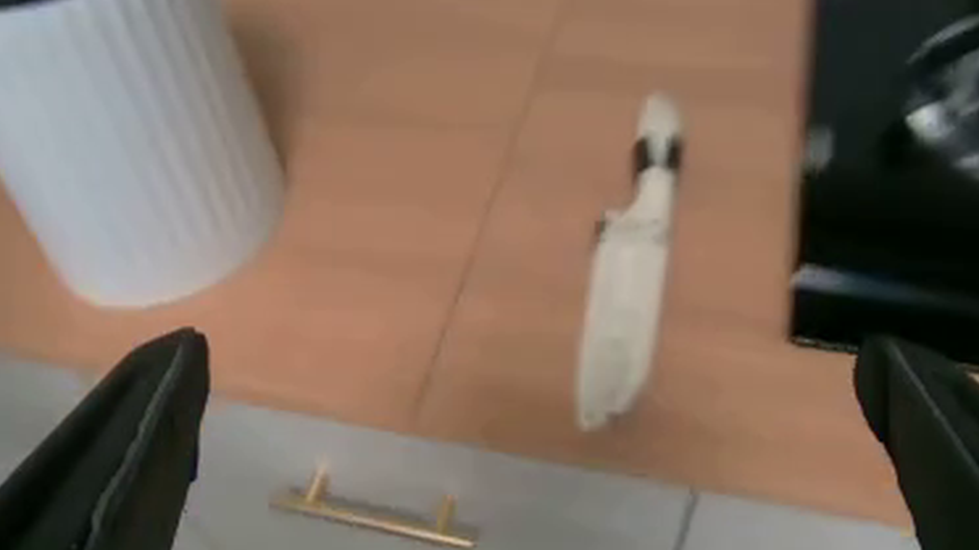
From which side should air be blown at the holder at 98,130 to move it toward the photo's middle, right or left? left
In a horizontally flipped print of this photo, which half, left or right, should you tell a friend to check for the holder at 98,130? right
